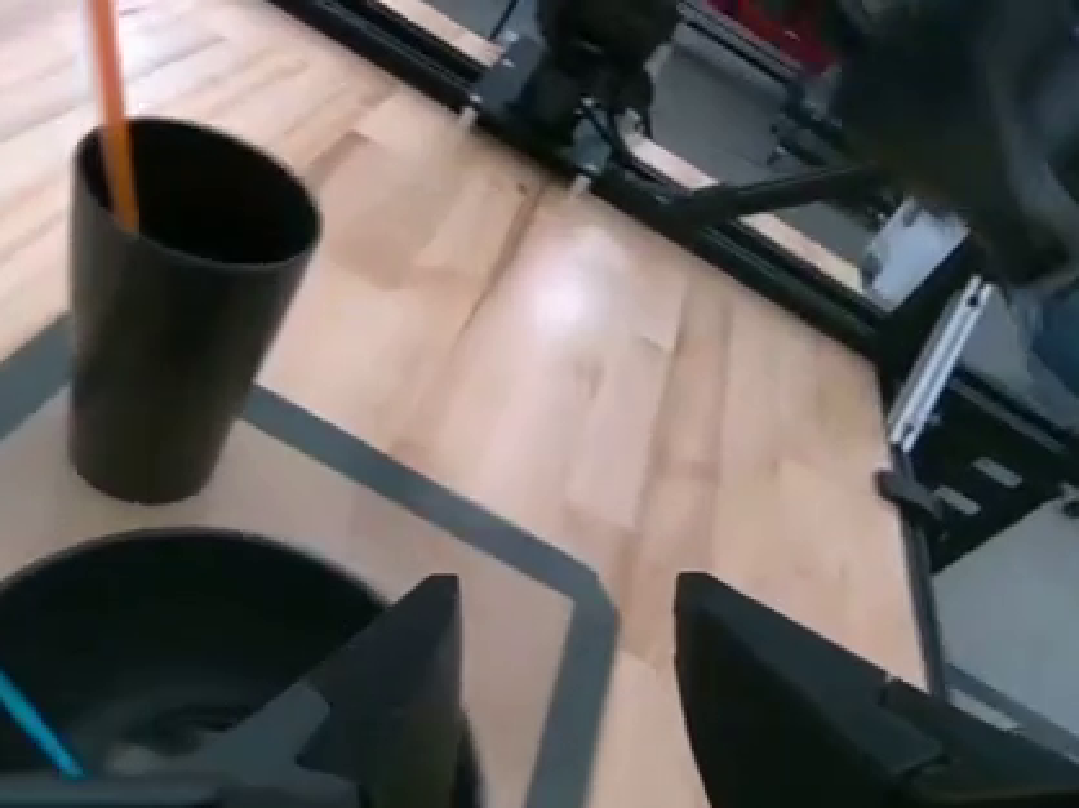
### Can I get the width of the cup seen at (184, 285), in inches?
2.7 inches

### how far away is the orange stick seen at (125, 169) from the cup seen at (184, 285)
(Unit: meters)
0.054 meters

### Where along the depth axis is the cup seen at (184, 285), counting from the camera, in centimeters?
24.6 centimeters

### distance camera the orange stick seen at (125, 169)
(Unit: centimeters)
26.7 centimeters

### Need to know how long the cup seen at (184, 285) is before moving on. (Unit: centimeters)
13.8 centimeters

